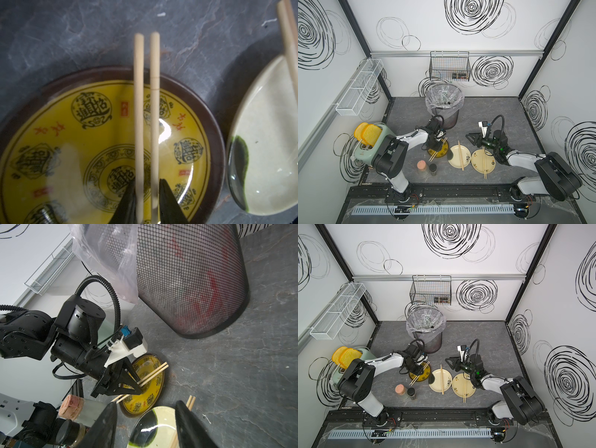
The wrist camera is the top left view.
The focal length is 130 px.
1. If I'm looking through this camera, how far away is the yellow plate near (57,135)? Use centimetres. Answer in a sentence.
The camera depth at the yellow plate near (57,135) is 7.3 cm.
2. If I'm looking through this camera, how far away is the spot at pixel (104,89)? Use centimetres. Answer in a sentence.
The camera depth at the spot at pixel (104,89) is 7.1 cm.
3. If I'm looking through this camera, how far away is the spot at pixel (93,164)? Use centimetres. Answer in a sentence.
The camera depth at the spot at pixel (93,164) is 8.5 cm.
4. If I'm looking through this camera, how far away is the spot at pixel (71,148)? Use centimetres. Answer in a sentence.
The camera depth at the spot at pixel (71,148) is 7.8 cm.
